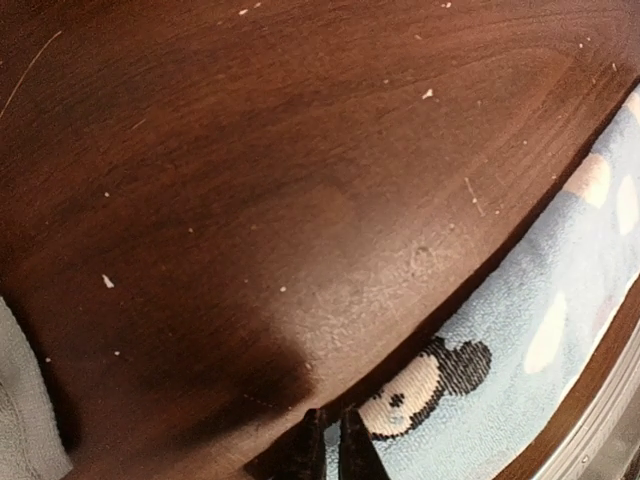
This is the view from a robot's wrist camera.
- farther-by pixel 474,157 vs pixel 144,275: 0.04 m
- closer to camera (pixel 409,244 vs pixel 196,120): pixel 196,120
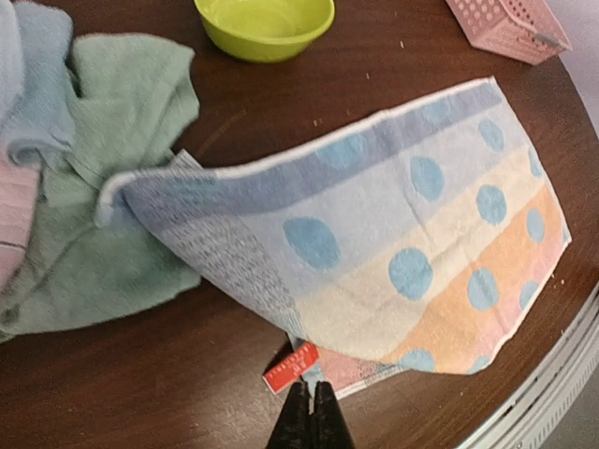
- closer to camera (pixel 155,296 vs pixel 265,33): pixel 155,296
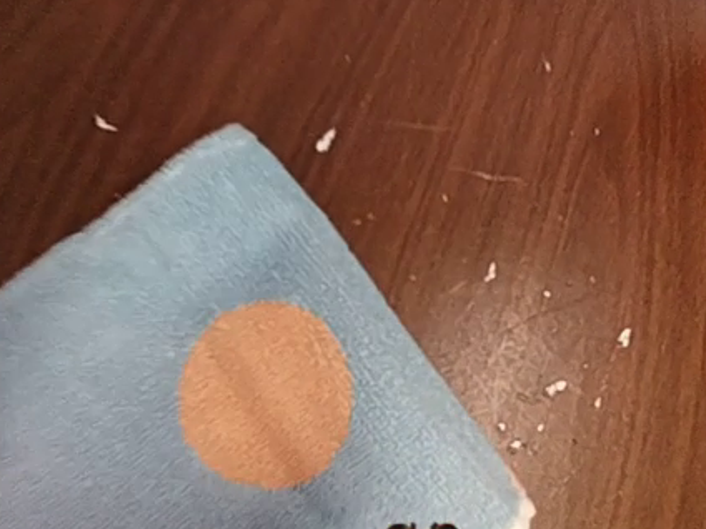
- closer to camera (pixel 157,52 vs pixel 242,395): pixel 242,395
